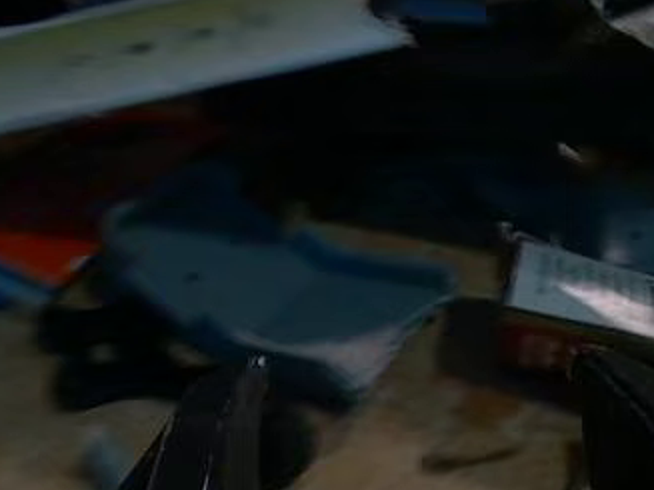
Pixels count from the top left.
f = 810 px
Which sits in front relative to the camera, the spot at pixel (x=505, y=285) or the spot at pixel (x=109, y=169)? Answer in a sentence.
The nearer one is the spot at pixel (x=505, y=285).
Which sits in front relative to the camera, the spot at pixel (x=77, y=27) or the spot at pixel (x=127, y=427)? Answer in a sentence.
The nearer one is the spot at pixel (x=127, y=427).
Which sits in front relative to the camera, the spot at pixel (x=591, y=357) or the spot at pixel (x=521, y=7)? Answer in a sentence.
The nearer one is the spot at pixel (x=591, y=357).
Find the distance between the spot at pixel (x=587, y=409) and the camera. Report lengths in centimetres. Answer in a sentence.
It's about 10 centimetres away.
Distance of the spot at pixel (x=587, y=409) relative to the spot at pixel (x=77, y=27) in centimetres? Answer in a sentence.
I get 17 centimetres.
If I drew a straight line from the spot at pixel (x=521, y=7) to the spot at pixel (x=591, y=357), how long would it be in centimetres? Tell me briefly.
About 14 centimetres apart.
